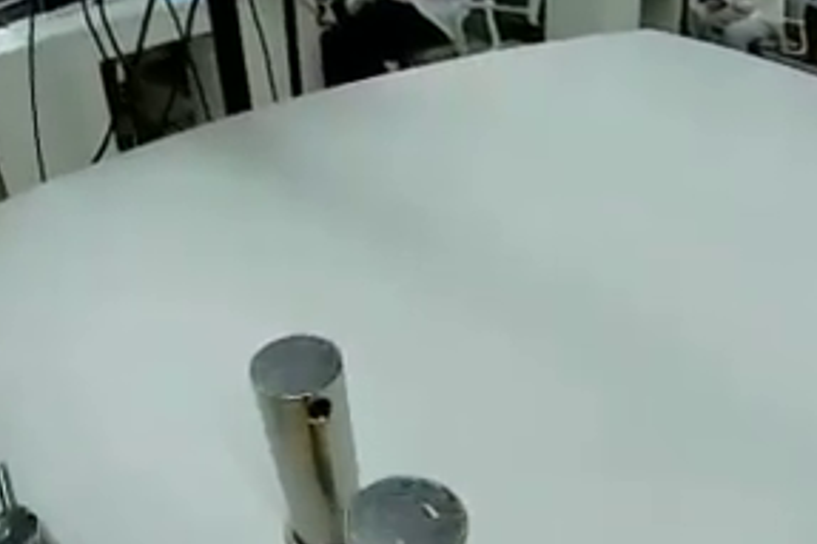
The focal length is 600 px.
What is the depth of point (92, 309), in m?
0.26
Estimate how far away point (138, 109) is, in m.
2.24
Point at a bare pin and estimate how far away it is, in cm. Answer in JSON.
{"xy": [303, 442], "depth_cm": 12.6}
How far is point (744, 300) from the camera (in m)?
0.24
